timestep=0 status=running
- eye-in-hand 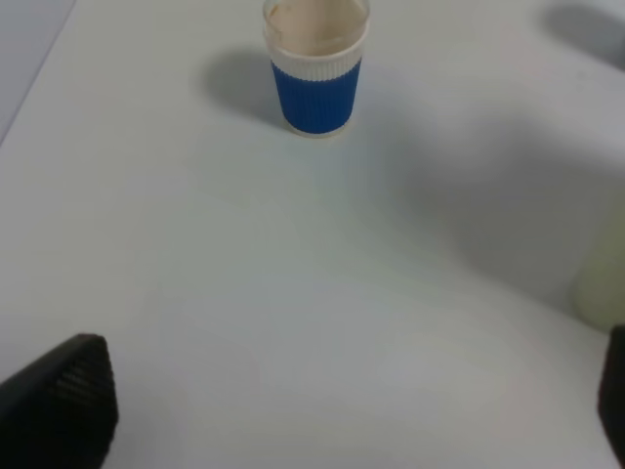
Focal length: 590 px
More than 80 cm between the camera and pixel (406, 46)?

no

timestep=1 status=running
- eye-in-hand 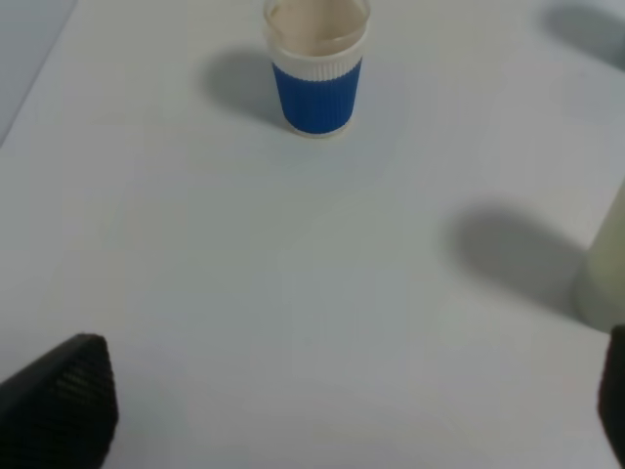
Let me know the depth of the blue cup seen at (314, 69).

roughly 38.2 cm

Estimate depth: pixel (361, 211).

roughly 40.7 cm

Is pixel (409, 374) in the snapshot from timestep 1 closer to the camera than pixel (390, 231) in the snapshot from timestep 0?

yes

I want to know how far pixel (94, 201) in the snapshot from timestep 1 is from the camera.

roughly 41.2 cm

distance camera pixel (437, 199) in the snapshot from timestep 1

roughly 41.3 cm

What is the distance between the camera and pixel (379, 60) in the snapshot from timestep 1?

roughly 51.3 cm

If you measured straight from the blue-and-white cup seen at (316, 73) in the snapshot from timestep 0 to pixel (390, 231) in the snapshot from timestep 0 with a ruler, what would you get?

roughly 11.4 cm

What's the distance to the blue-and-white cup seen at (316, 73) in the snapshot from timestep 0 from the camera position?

roughly 38.6 cm

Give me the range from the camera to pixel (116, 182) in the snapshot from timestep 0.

roughly 42.3 cm

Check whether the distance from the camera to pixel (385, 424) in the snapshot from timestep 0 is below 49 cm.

yes

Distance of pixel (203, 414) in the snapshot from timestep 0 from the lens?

roughly 31.7 cm

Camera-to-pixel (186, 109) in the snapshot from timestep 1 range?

roughly 47.1 cm

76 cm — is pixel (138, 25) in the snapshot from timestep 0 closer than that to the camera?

yes

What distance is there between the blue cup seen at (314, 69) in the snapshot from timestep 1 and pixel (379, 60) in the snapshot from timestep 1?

roughly 14.9 cm

